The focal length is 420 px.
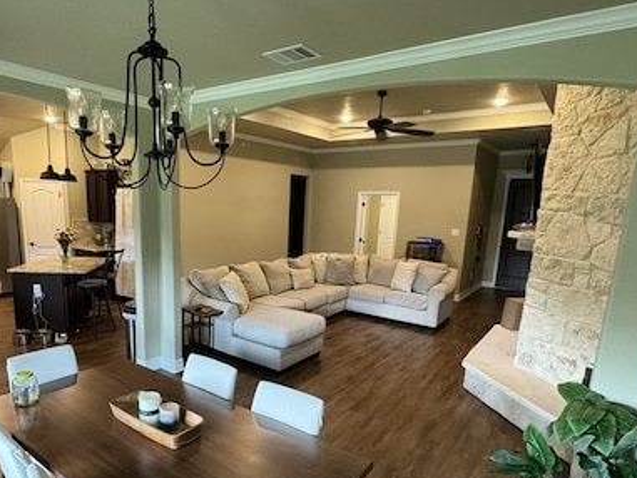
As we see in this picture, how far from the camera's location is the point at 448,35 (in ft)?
8.93

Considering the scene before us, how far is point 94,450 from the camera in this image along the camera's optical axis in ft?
4.86

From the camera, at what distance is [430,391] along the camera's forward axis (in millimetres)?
4048

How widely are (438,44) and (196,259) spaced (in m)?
4.99

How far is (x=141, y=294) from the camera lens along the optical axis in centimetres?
389

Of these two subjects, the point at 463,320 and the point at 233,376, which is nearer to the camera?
the point at 233,376

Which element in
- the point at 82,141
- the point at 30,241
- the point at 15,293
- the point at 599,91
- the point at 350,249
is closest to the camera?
the point at 82,141

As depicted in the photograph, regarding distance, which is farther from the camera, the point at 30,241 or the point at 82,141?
the point at 30,241

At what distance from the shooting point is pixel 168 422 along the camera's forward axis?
164cm

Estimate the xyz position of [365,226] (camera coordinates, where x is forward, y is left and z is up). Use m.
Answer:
(8.97, -0.84, 0.18)

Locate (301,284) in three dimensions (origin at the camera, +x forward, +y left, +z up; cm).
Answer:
(637, 32, -73)

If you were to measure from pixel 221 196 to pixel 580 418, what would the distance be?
19.7 ft

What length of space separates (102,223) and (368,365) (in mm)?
5562

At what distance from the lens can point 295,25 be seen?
2.48m

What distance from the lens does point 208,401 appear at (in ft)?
6.40

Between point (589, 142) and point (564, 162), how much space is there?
24cm

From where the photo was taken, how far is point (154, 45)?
171cm

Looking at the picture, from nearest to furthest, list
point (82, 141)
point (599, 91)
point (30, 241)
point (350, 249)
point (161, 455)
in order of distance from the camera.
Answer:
point (161, 455) → point (82, 141) → point (599, 91) → point (30, 241) → point (350, 249)

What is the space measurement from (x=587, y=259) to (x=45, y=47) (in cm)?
412

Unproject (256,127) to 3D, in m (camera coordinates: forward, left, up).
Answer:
(6.61, 1.03, 1.65)

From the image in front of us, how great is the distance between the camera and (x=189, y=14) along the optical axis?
231 centimetres

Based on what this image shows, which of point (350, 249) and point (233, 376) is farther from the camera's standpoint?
point (350, 249)

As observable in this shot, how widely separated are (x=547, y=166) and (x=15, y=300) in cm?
585
